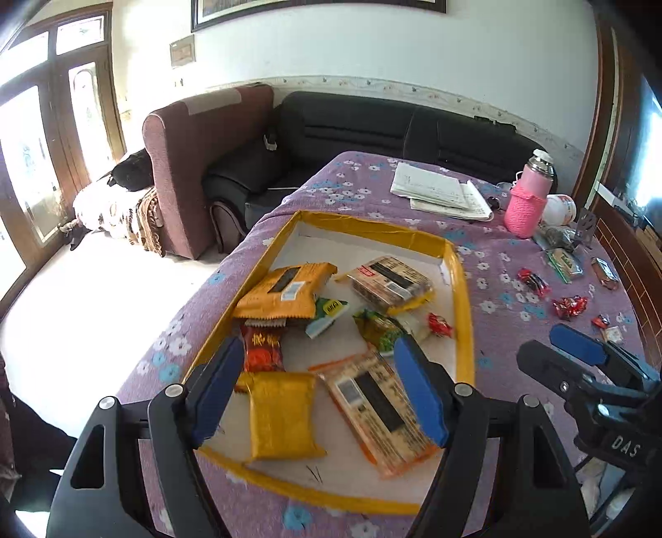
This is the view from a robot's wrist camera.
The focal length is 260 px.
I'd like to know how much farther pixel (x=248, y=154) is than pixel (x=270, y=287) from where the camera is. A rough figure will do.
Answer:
104 centimetres
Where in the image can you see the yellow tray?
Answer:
(x=464, y=298)
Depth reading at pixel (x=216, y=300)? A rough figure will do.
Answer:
27 centimetres
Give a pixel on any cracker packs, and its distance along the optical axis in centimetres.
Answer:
(x=379, y=404), 18 centimetres
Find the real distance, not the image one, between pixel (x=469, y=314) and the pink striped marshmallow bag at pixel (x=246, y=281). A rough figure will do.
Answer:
No pink striped marshmallow bag in view, so I can't say.
